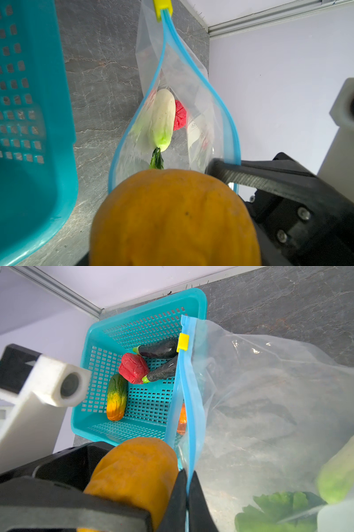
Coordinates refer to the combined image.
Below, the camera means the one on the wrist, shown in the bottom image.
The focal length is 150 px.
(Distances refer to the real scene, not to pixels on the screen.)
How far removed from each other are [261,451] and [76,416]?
16.57 inches

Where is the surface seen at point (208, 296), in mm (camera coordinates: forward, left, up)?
(332, -74, 221)

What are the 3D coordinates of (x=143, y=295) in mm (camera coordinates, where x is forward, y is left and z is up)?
(489, 107, 320)

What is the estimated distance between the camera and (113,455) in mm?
106

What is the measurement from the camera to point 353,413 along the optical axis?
186mm

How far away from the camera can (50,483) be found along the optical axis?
3.48 inches

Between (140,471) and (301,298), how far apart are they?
1.097ft

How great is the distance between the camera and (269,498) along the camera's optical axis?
0.23 meters

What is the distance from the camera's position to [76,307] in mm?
585

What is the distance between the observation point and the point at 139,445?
0.11 m

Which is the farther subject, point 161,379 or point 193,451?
point 161,379

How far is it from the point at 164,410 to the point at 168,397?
0.03 m

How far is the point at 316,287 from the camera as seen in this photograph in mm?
221

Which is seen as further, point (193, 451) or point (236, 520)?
point (236, 520)

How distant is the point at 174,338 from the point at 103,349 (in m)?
0.23

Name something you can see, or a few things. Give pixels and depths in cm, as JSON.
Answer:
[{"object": "red pepper", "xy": [133, 368], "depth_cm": 36.9}]

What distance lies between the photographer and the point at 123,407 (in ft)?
1.38

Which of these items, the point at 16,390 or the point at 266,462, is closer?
the point at 16,390
